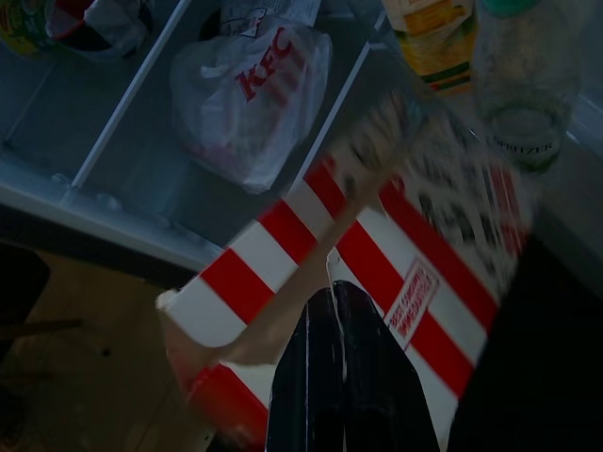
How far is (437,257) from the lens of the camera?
16.7cm

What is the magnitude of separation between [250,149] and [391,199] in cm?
30.0

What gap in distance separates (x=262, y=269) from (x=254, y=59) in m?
0.363

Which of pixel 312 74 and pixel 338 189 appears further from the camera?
pixel 312 74

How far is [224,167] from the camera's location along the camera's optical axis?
1.462ft

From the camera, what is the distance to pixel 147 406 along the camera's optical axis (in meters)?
0.851

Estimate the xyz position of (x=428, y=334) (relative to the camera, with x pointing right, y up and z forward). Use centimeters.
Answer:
(5.0, -4.5, 15.2)

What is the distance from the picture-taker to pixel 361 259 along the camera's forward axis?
14.5cm

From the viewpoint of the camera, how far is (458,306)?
0.540ft

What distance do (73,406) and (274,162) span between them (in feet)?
2.862

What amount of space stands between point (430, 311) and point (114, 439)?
0.977 m

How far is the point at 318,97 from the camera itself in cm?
45.5

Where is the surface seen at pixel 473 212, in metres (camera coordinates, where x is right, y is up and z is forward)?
(0.084, 0.005, 0.187)

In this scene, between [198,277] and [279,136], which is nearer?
[198,277]

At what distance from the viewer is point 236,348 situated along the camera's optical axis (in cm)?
11.3

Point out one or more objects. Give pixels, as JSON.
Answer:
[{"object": "box", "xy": [311, 273]}]

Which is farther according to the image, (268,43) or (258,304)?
(268,43)

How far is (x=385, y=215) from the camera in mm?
160
